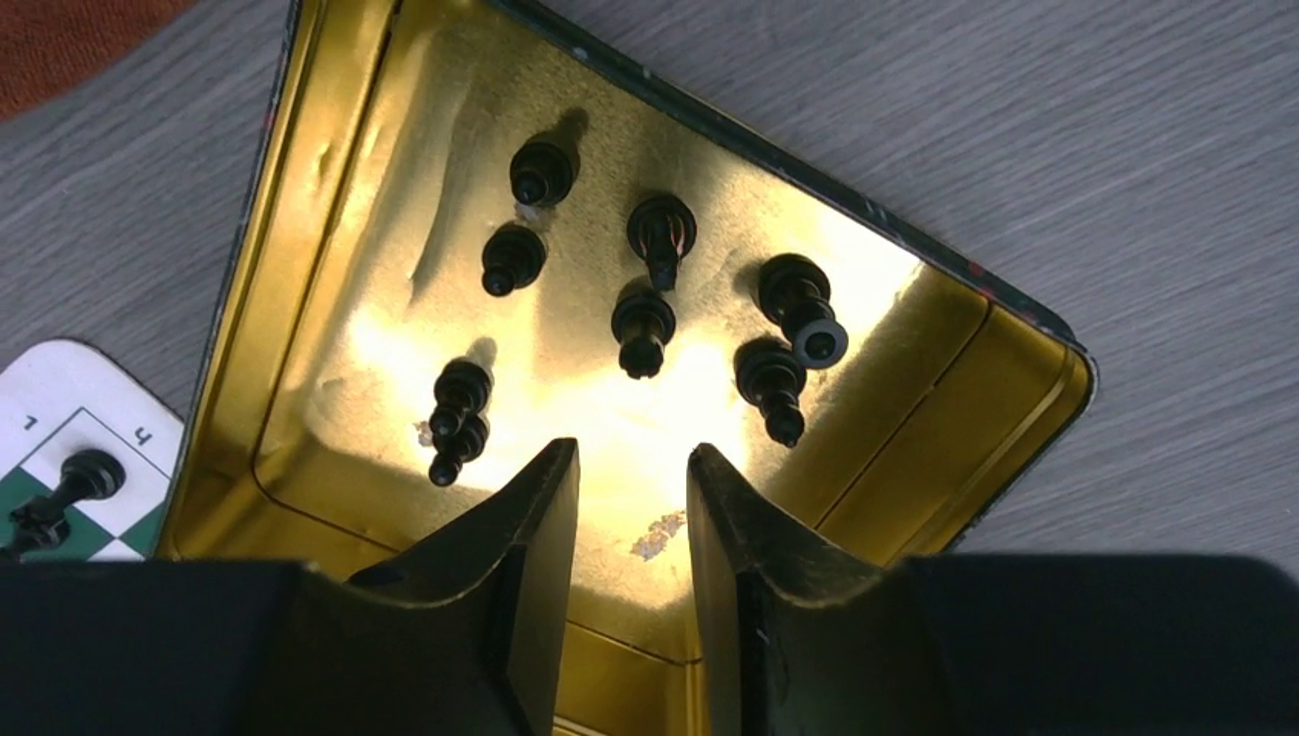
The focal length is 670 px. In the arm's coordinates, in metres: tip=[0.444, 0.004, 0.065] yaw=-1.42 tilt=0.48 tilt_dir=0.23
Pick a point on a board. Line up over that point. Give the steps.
Board: at (74, 405)
Where the gripper would land: (636, 374)
Error right in the picture ≈ -0.176 m
Error up in the picture ≈ -0.015 m
Picture right, in the arm's axes = (cos(yaw), sin(yaw)) = (cos(-1.42), sin(-1.42)) = (0.150, -0.989)
Picture up, in the arm's axes = (-sin(yaw), cos(yaw)) = (0.989, 0.150)
Move = error right × picture right + error up × picture up = -0.176 × (0.150, -0.989) + (-0.015) × (0.989, 0.150) = (-0.041, 0.172) m
Goal = tip + move = (0.444, 0.004) + (-0.041, 0.172) = (0.403, 0.176) m
Distance to move = √((-0.041)² + 0.172²) = 0.177 m
Lined up before the move (within 0.02 m)? 0.177 ≥ 0.02, so no
